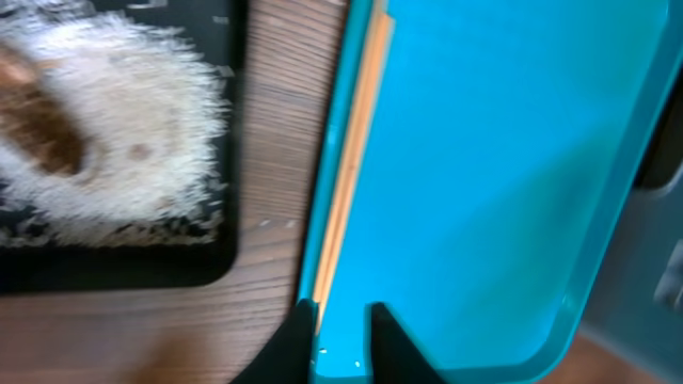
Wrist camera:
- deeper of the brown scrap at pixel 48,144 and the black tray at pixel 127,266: the black tray
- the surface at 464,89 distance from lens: 26.2 cm
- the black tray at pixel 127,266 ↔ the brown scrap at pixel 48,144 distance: 8.1 cm
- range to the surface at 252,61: 21.4 cm
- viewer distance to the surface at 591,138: 31.5 cm
